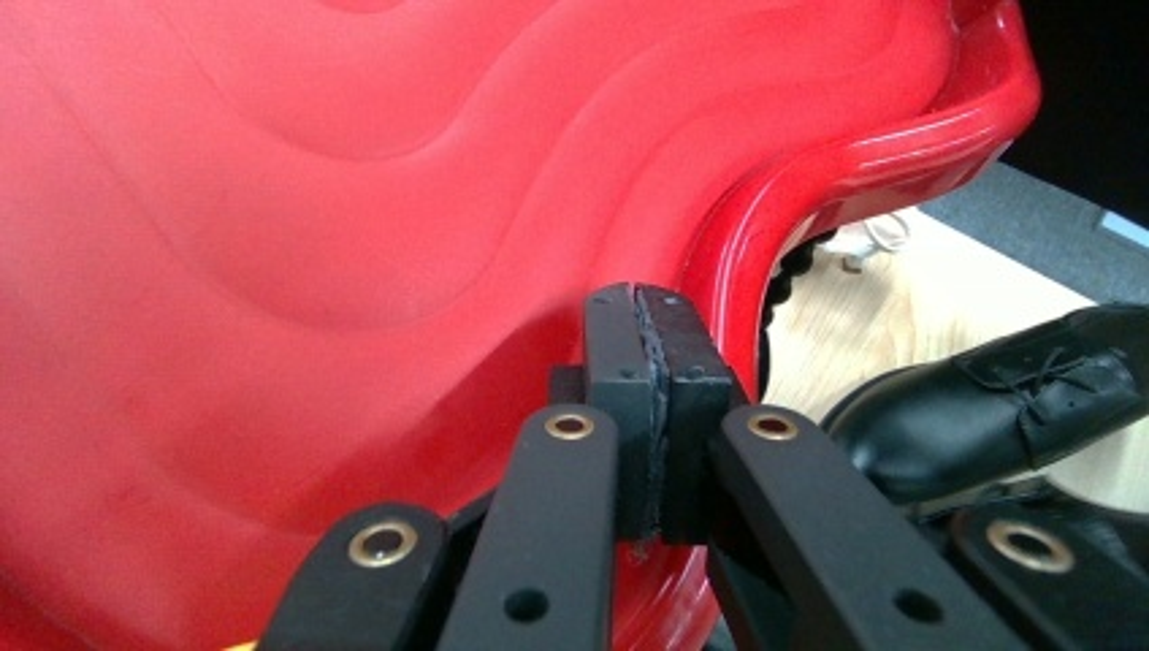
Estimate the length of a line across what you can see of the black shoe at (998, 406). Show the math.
Physical size ≈ 8.6 cm
Endpoints: (979, 348), (1020, 472)
Size in the image = √((1020 − 979)² + (472 − 348)²) = 131 px
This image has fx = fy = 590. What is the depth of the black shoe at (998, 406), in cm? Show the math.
Depth = focal length × physical size / size in the image = 590 × 8.6 / 131 = 38.7 cm
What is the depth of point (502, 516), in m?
0.06
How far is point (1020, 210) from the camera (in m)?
1.47
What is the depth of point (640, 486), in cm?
8.5
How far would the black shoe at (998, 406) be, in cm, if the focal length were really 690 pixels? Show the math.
Depth = focal length × physical size / size in the image = 690 × 8.6 / 131 = 45.3 cm
